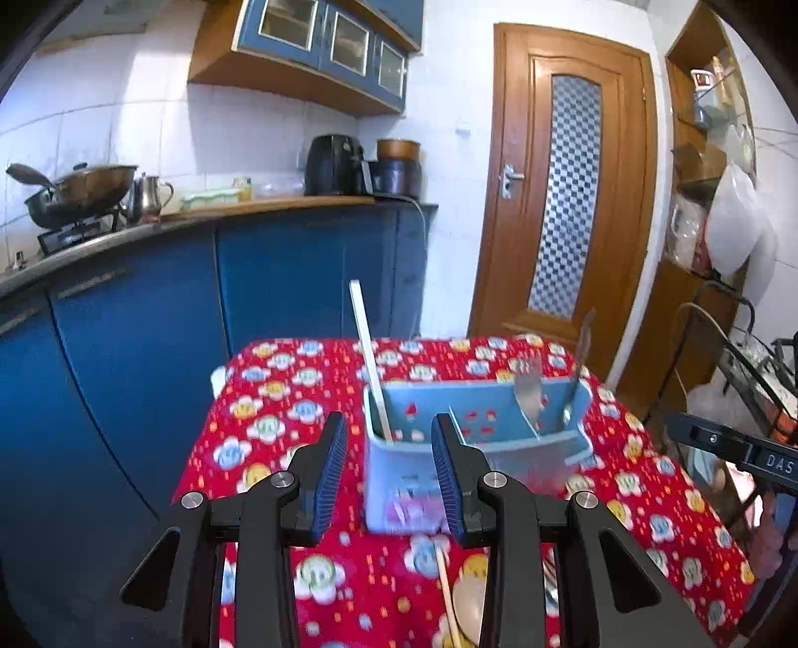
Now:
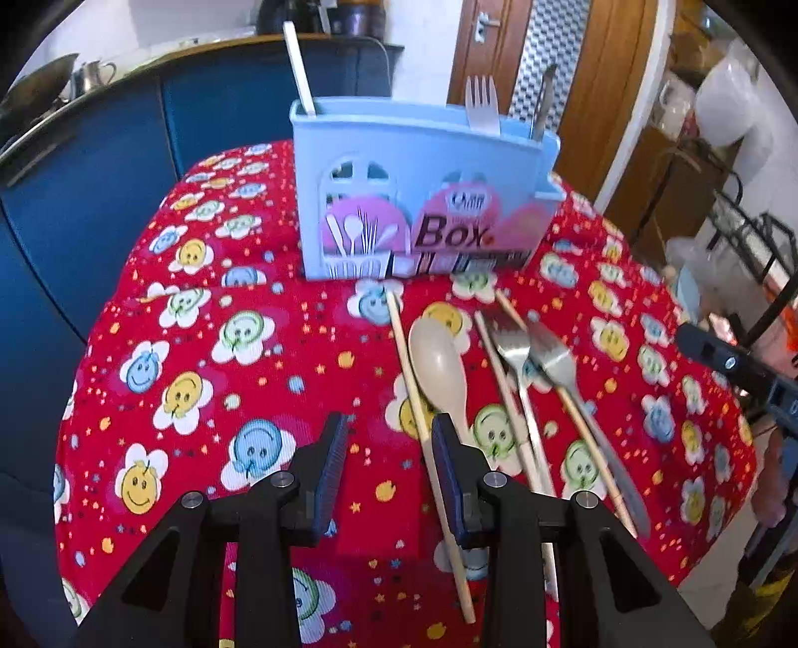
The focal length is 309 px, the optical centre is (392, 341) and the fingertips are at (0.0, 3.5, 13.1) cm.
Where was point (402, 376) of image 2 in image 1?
[445, 615]
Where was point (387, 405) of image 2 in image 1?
[434, 637]
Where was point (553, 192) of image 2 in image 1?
[582, 450]
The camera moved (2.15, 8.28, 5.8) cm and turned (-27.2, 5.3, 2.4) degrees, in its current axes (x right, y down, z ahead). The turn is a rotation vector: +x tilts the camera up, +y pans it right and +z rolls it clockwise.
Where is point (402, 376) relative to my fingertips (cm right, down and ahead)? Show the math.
Match in image 1: (445, 615)
Lens distortion: too large to triangulate
Estimated depth ≈ 16.4 cm
Right of the camera = (x − centre x) × depth ÷ focal length = (402 − 392) × 16.4 ÷ 309 = 0.5 cm
Down from the camera = (y − centre y) × depth ÷ focal length = (376 − 341) × 16.4 ÷ 309 = 1.9 cm
Offset = (right, down, depth) − fingertips = (0.5, 1.9, 16.4) − (0.0, 3.5, 13.1) = (0.5, -1.6, 3.3) cm
Between the fingers? no
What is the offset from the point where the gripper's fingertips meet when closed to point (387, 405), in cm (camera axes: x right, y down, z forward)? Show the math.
Match in image 1: (434, 637)
Lens distortion: too large to triangulate
Estimated depth ≈ 15.4 cm
Right of the camera = (x − centre x) × depth ÷ focal length = (387 − 392) × 15.4 ÷ 309 = -0.2 cm
Down from the camera = (y − centre y) × depth ÷ focal length = (405 − 341) × 15.4 ÷ 309 = 3.2 cm
Offset = (right, down, depth) − fingertips = (-0.2, 3.2, 15.4) − (0.0, 3.5, 13.1) = (-0.2, -0.3, 2.3) cm
Between the fingers? no
